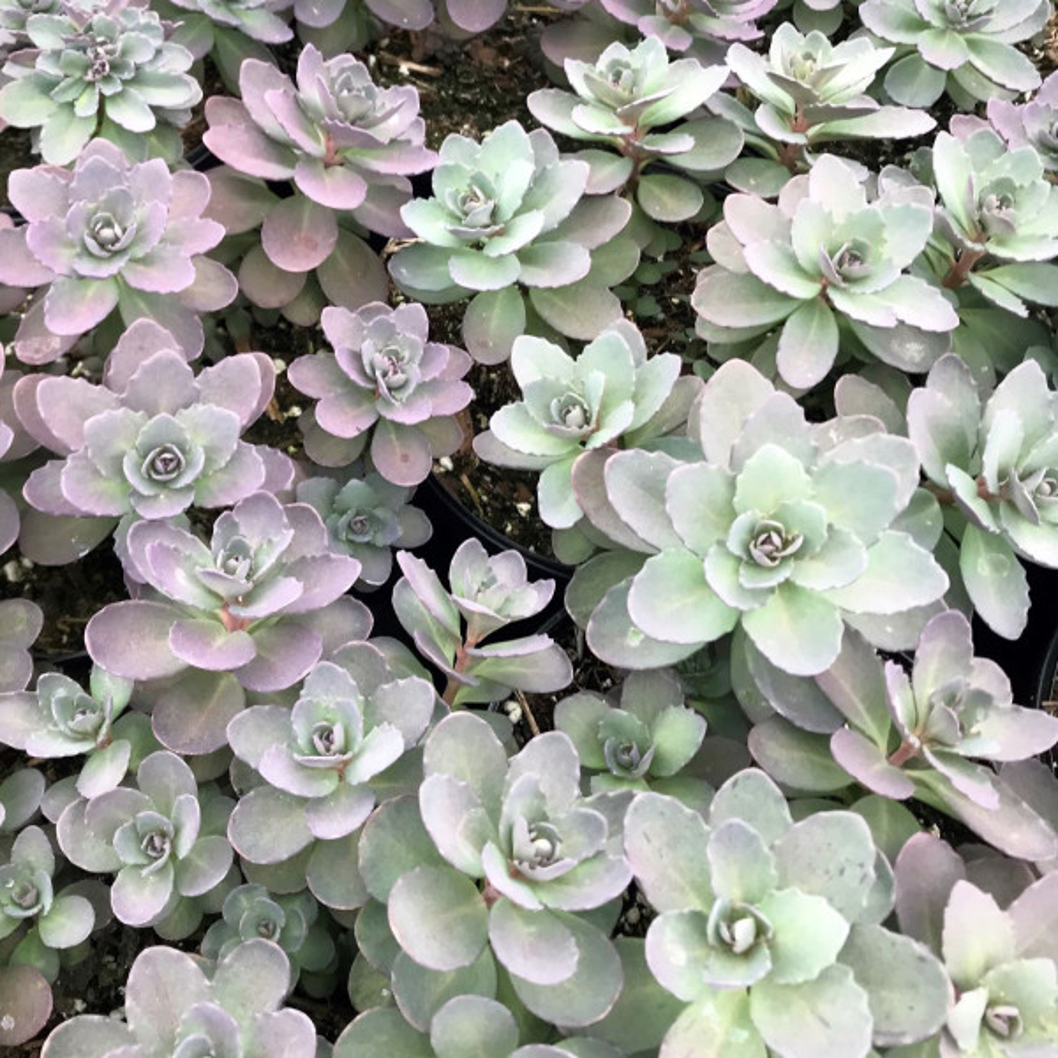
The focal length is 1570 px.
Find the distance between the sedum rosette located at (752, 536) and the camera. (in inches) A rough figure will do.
13 in

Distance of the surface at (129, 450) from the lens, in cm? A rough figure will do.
35 cm

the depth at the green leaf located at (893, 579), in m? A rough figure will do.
0.32 m

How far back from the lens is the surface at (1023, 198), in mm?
383 mm

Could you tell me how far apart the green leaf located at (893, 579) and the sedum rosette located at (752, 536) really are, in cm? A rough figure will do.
3 cm

